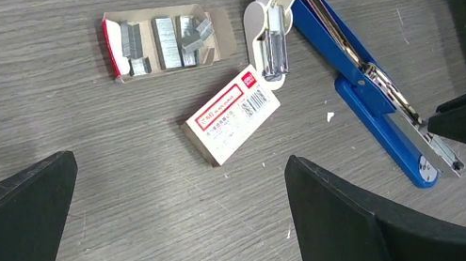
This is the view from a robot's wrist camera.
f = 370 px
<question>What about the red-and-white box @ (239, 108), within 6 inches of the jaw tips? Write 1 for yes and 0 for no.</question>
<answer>1</answer>
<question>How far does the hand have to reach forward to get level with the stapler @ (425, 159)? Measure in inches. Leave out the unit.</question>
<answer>4.3</answer>
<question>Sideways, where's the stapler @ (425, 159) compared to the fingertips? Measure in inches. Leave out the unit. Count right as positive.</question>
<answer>+9.0</answer>
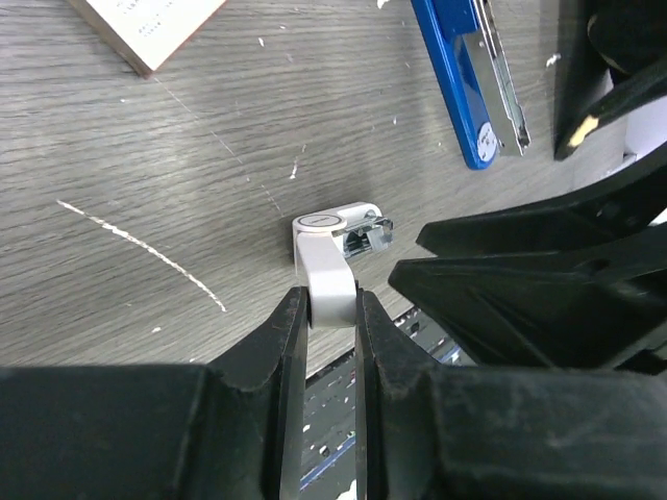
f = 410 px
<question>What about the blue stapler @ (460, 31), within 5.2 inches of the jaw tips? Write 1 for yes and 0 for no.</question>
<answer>0</answer>
